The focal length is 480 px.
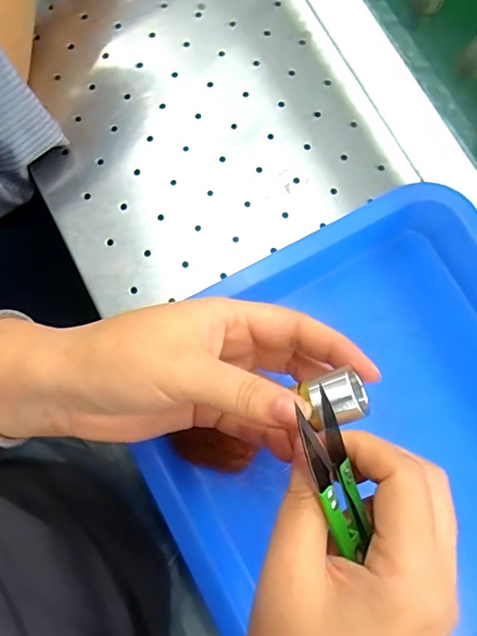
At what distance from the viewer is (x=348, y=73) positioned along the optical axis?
369 millimetres

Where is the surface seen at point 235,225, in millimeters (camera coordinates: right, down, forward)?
(-2, -65, 342)

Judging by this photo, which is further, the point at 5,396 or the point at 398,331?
the point at 398,331

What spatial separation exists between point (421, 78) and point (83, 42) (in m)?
0.259

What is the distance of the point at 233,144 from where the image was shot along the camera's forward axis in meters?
0.356

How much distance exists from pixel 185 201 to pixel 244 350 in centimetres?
16.1

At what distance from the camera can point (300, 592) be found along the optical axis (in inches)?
6.31

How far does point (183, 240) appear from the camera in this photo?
342mm

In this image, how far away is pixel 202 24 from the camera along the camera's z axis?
14.72 inches

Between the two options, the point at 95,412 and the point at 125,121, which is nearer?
the point at 95,412

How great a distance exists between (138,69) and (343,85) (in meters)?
0.154

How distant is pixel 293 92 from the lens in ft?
1.193

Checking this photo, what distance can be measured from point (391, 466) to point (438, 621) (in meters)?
0.049

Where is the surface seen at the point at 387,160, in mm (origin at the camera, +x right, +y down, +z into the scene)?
(108, -114, 350)

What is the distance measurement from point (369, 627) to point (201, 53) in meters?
0.377

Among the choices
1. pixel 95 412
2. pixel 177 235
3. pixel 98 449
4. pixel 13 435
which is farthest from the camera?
pixel 98 449

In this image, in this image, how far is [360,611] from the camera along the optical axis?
0.494ft

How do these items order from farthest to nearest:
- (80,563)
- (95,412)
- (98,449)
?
1. (98,449)
2. (80,563)
3. (95,412)

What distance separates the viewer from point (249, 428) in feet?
0.737

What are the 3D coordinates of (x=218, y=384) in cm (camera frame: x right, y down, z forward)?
(-0.8, 2.7, 19.2)

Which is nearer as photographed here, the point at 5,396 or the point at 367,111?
the point at 5,396

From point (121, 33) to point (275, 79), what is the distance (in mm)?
121

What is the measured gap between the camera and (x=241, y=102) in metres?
0.360
